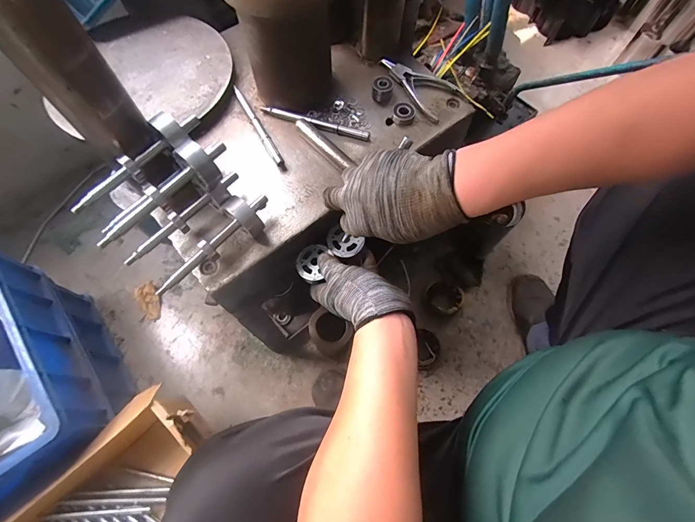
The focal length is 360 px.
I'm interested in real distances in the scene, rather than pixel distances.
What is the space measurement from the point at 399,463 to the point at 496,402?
16.7 centimetres

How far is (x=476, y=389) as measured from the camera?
31.62 inches

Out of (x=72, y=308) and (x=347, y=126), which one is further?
(x=72, y=308)

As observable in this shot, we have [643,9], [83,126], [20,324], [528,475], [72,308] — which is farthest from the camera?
[643,9]

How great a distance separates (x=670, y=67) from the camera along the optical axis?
0.935 ft

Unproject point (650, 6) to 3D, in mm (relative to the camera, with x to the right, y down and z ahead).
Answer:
(1011, -849, 1201)

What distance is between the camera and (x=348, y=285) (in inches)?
15.80

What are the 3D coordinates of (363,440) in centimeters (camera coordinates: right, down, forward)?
(1.4, 15.2, 30.7)

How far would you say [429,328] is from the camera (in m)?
0.841

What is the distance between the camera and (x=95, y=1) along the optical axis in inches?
20.85

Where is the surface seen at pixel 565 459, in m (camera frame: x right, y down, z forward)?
(0.171, 0.156, 0.283)

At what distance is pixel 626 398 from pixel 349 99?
48.5cm

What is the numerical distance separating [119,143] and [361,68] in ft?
1.219

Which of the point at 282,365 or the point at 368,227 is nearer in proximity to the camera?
the point at 368,227

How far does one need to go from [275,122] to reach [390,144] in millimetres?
169

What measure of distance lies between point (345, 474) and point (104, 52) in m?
0.653

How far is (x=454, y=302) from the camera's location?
0.845 metres

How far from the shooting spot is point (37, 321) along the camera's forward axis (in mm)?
632

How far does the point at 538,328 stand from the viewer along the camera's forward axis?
2.485 feet

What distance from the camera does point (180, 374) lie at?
0.810 m

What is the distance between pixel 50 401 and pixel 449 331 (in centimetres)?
74.7

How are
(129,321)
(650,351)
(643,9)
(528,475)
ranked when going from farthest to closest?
(643,9), (129,321), (650,351), (528,475)
